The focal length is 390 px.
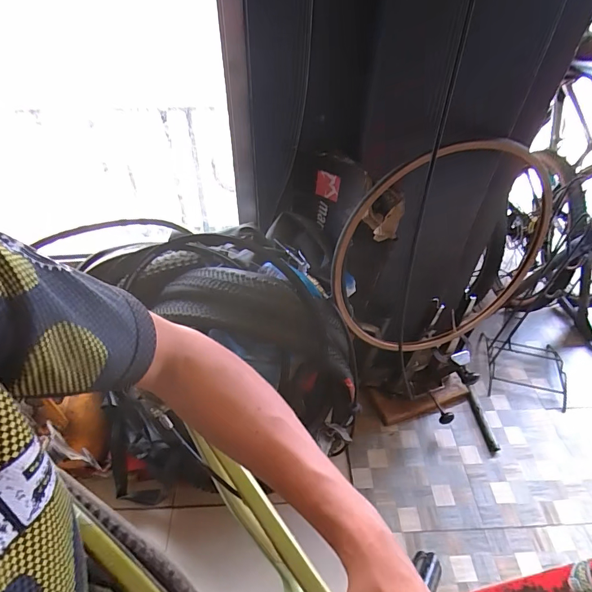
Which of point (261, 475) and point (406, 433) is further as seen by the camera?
point (406, 433)

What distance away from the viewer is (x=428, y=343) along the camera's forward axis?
1.213 meters

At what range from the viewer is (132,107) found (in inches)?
44.78

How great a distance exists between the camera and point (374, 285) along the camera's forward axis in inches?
44.47

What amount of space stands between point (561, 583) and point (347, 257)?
0.770 meters

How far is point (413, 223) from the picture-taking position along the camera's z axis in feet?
3.206

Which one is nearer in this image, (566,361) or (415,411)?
(415,411)

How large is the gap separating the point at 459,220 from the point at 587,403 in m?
0.945

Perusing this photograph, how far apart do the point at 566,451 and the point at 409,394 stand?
22.77 inches

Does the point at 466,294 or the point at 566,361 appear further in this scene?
the point at 566,361

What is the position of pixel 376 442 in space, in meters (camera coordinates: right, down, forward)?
(0.282, 0.512, 1.370)

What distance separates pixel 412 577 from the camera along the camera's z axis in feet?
0.974

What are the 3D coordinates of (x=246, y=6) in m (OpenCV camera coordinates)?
(-0.083, -0.484, 0.657)

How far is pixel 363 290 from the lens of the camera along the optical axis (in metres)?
1.142

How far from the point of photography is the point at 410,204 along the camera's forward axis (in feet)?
3.072

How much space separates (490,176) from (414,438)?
0.908 metres

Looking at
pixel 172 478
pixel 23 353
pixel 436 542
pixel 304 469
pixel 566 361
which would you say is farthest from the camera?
pixel 566 361

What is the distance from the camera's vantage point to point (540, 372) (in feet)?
5.135

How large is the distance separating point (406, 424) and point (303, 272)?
755 millimetres

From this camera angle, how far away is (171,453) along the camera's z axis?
106.3 cm

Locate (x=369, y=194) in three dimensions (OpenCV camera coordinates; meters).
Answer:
(0.170, -0.235, 0.907)

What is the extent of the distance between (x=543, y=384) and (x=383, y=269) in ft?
3.102

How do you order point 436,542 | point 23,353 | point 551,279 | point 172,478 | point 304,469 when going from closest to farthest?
point 23,353 → point 304,469 → point 172,478 → point 436,542 → point 551,279
